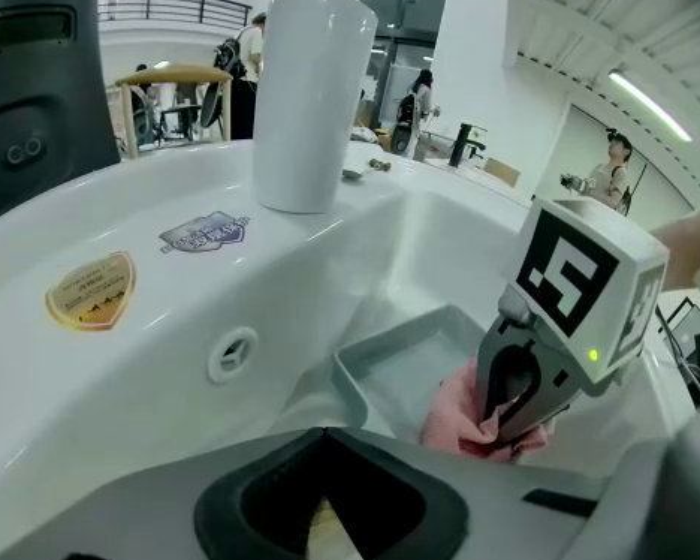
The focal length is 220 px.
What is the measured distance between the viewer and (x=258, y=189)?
0.408ft

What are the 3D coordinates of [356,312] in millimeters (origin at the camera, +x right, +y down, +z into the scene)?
(7, 32, 223)

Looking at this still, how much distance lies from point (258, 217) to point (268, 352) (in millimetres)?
73

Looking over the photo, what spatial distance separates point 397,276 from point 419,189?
0.116 metres

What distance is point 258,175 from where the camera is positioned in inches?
4.75

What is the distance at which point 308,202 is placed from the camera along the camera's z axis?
0.128 meters

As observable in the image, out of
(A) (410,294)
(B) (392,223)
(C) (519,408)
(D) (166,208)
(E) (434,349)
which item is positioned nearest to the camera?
(D) (166,208)

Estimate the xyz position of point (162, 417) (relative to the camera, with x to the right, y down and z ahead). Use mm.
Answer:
(-71, 50, 58)

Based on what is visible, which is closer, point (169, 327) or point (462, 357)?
point (169, 327)

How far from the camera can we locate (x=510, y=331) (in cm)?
16.4

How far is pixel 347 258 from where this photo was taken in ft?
0.525

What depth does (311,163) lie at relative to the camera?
0.379ft

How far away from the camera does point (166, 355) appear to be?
0.189 feet

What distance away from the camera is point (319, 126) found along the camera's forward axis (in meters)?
0.105

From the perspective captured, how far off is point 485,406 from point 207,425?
0.216m

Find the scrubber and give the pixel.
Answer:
(455, 420)

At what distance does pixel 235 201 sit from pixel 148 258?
0.213 feet

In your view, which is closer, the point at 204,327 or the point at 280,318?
the point at 204,327
